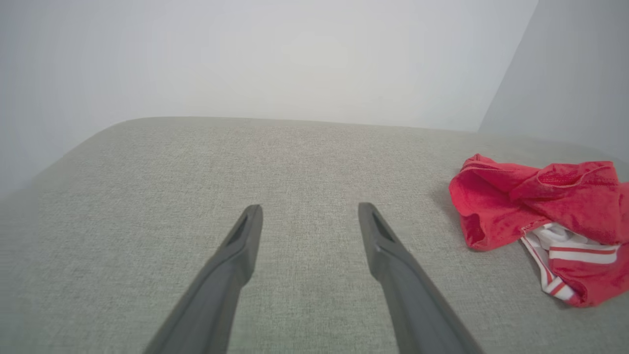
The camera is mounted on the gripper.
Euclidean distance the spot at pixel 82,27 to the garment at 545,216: 91 cm
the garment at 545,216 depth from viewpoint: 22 cm
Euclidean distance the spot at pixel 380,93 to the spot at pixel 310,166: 45 cm
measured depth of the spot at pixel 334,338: 17 cm
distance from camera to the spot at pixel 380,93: 66 cm
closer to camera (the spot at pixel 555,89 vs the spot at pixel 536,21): the spot at pixel 536,21
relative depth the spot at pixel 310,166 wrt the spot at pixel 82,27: -20 cm
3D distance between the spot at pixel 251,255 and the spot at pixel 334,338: 12 cm
